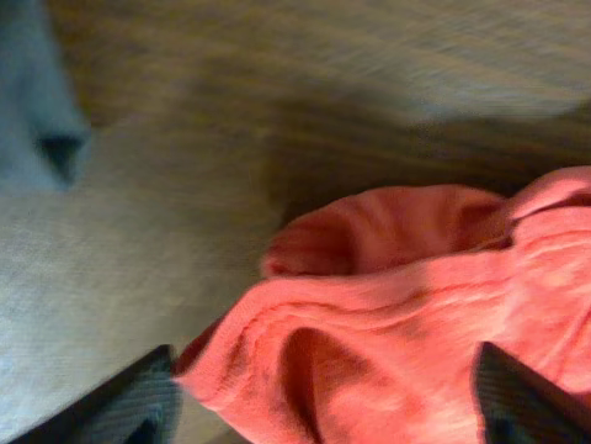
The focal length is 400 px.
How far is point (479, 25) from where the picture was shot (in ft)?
0.368

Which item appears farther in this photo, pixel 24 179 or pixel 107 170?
pixel 107 170

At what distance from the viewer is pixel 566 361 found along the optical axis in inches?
5.53

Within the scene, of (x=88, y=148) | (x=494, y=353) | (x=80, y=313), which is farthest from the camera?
(x=80, y=313)

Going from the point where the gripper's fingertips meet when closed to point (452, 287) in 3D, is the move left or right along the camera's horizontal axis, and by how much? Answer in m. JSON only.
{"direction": "right", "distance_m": 0.033}

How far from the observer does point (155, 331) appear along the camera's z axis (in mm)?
140

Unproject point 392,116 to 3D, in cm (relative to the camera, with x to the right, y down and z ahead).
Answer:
(3.0, -3.2, 12.0)

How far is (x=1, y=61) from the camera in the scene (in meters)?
0.081

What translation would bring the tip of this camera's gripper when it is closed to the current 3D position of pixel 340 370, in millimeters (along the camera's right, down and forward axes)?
(5, 5, 8)

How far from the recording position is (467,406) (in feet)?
0.370

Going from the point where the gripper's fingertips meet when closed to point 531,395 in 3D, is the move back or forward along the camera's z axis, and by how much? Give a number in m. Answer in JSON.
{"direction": "back", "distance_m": 0.029}

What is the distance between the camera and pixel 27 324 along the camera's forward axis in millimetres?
131

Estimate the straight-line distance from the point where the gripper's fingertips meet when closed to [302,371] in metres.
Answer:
0.011

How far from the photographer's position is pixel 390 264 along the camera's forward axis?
103mm

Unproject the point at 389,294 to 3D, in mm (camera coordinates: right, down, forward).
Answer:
(23, 18, 96)

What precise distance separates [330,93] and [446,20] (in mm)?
39

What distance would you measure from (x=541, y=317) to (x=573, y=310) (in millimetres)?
15

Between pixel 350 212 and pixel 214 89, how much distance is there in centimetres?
5.0

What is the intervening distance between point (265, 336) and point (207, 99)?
64mm

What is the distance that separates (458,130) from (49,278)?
13.4 cm

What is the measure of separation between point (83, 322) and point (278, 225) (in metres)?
0.070

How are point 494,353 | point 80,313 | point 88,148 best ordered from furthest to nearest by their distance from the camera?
point 80,313 > point 88,148 > point 494,353

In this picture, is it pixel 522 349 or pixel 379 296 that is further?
pixel 522 349

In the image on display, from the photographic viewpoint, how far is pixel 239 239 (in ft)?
0.426

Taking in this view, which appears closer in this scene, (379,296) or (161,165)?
(379,296)

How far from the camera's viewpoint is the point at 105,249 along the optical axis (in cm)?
12.4

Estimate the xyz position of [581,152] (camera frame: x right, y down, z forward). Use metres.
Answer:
(0.104, -0.025, 0.136)
